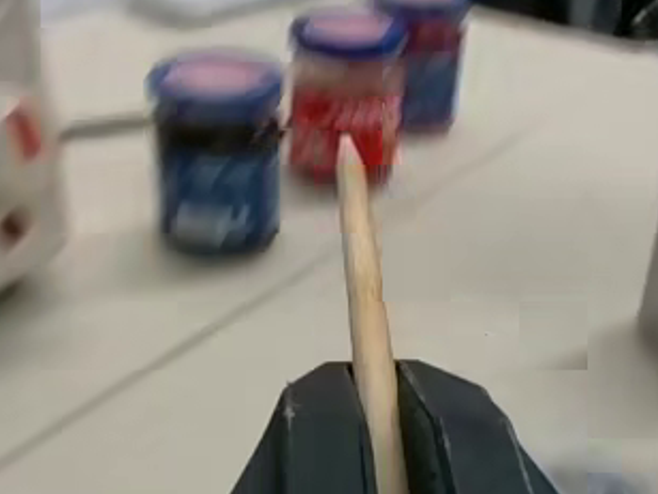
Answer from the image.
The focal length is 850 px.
The wooden skewer at <362, 274> has a depth from the camera of 11 cm.
Between the point at <330, 381> and the point at <165, 234>, the more distant from the lens is the point at <165, 234>.
Seen from the camera, the point at <372, 343> lies at a depth of 9 cm.
The camera sees the point at <231, 159> at a depth of 37 cm.
Seen from the camera, the point at <248, 227> lies at a depth of 38 cm.
